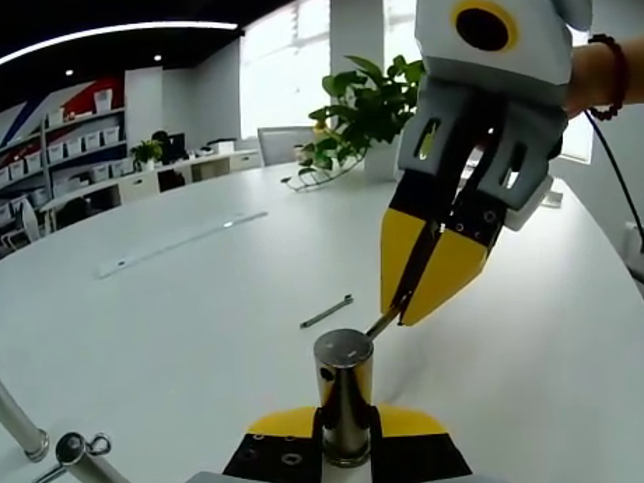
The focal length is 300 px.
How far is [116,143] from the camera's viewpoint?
394.1cm

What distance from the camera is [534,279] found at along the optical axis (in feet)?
0.813

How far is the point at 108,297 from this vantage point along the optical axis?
252 mm

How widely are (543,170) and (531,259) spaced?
25.2 centimetres

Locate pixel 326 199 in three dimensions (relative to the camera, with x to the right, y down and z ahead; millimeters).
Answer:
(9, -82, 572)

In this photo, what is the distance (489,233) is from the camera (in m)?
0.110

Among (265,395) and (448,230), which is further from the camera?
(265,395)

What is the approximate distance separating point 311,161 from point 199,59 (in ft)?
18.884

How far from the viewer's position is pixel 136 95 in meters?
4.076

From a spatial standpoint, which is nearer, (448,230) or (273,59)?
(448,230)

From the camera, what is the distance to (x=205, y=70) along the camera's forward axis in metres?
4.608

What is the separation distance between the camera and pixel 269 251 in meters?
0.339

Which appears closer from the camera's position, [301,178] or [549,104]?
[549,104]

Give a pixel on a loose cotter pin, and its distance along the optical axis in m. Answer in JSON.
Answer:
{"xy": [326, 312], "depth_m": 0.216}

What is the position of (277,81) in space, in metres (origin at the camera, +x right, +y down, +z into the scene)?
(-0.604, -2.138, 3.519)

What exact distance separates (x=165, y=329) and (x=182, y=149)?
3.835m

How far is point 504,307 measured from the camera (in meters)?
0.209

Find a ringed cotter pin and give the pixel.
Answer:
[65,457]

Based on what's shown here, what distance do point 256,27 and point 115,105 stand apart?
2706mm
